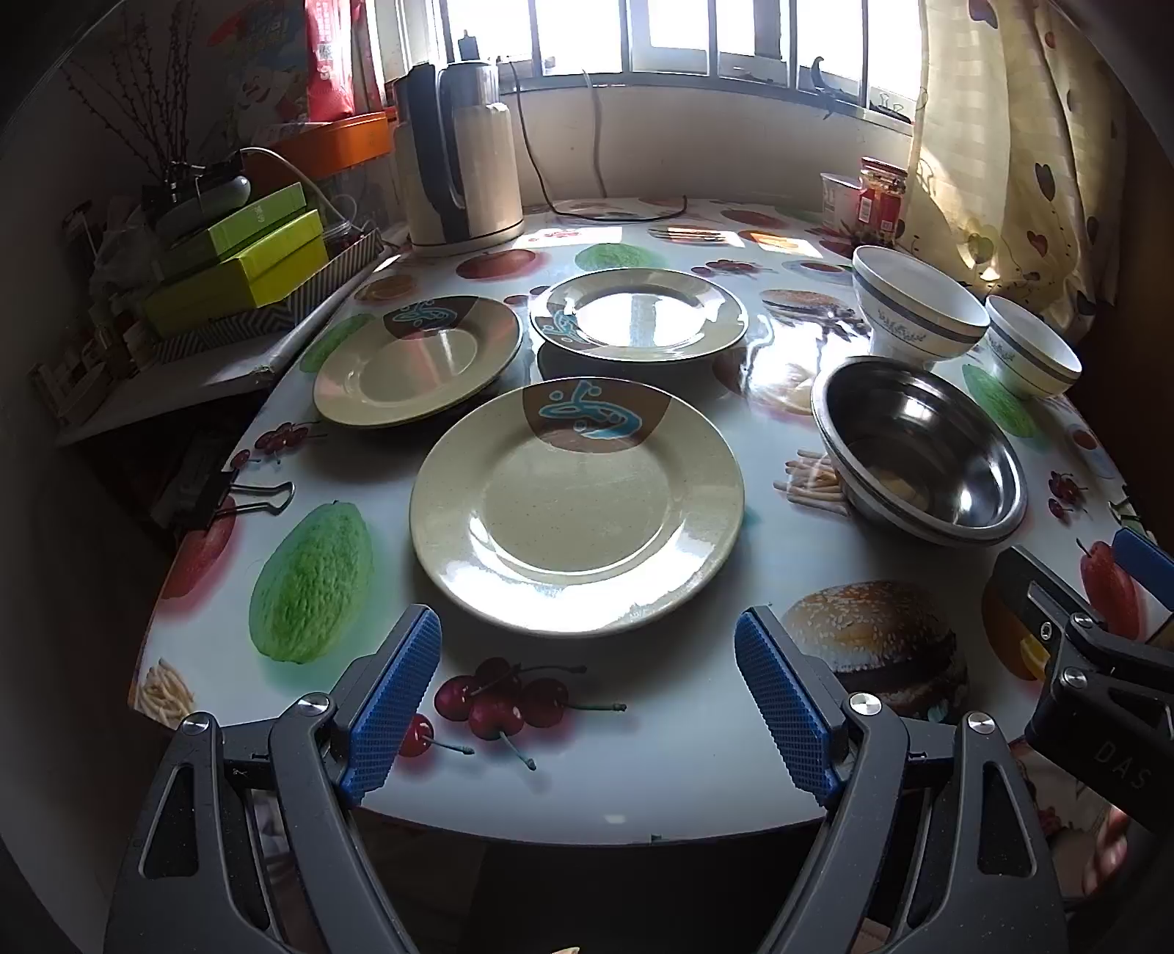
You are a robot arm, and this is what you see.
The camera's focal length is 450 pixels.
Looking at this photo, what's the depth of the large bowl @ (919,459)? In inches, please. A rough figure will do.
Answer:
8 inches
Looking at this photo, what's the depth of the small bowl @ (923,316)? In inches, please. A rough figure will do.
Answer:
8 inches
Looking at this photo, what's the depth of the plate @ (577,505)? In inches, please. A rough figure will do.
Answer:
8 inches
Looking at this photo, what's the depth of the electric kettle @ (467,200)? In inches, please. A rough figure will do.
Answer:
16 inches
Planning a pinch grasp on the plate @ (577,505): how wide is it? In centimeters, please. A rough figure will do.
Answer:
15 centimeters
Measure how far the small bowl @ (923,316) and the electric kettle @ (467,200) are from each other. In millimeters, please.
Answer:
452 millimeters
